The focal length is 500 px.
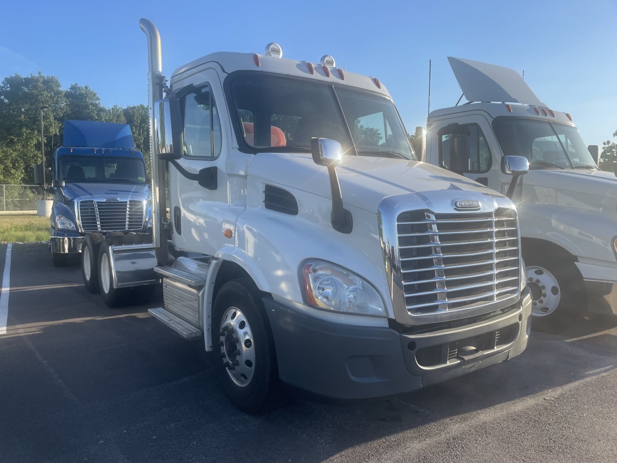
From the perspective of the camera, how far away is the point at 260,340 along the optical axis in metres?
3.54

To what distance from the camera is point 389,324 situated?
10.3ft

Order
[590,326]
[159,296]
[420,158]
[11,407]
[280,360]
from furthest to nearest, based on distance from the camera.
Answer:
1. [159,296]
2. [590,326]
3. [420,158]
4. [11,407]
5. [280,360]

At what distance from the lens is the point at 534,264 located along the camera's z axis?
19.6 ft

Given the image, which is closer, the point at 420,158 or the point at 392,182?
the point at 392,182

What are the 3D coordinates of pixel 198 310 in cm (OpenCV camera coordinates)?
(-98, 70, 442)

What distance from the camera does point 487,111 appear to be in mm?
6805

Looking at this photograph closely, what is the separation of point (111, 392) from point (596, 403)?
4.09 m

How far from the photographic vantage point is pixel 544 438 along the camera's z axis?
347cm

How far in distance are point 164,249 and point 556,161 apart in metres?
5.18

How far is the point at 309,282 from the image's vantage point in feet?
10.4

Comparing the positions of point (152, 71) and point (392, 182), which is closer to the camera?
point (392, 182)

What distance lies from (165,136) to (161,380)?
7.56 feet

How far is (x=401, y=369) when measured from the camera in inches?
122

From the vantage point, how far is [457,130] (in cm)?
712

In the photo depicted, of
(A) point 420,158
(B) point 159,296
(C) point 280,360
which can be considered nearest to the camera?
(C) point 280,360

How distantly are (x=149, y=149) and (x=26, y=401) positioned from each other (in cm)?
297

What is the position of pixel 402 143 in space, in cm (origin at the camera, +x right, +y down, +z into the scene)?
(97, -91, 510)

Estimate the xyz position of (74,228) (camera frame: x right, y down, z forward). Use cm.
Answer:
(-494, -6, 1045)

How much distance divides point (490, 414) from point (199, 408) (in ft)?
7.54

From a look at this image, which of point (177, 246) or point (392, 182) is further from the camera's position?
point (177, 246)

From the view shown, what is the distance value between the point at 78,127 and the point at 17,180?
4673 cm

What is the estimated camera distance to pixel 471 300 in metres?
3.44
